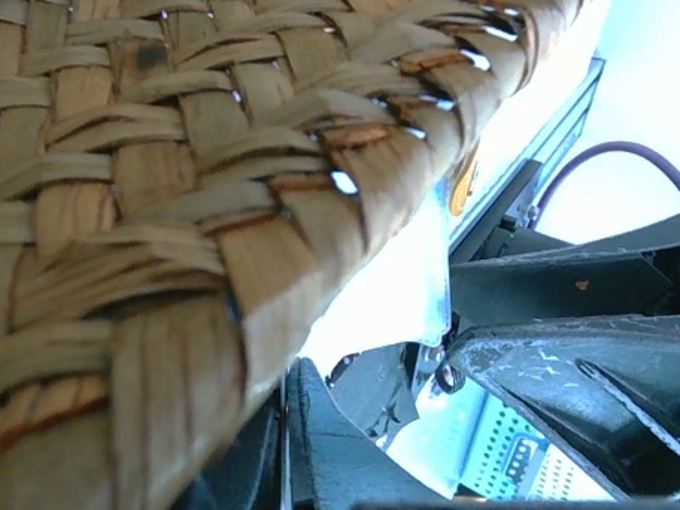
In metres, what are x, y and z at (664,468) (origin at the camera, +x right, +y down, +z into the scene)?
(0.098, 0.065, 0.199)

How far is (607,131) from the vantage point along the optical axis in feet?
2.095

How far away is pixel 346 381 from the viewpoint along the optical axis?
0.873 feet

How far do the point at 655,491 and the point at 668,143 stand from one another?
49.5 centimetres

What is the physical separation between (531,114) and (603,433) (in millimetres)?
261

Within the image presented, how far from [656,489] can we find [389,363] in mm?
137

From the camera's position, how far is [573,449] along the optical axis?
19.6 cm

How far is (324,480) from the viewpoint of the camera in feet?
0.257

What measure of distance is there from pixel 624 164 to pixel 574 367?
0.513 metres

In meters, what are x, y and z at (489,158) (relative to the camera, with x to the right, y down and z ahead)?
(0.080, -0.052, 0.360)

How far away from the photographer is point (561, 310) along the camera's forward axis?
22.1cm

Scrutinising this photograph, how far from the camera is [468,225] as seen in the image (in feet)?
1.203

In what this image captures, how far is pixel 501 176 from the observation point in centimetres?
40.4

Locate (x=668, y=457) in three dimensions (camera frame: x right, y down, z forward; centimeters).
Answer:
(9.9, 6.2, 20.0)

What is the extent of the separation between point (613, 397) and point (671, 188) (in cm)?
50.3

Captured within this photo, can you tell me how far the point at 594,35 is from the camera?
0.514 meters

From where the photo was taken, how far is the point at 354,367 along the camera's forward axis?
0.268 metres

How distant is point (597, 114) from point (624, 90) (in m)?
0.032
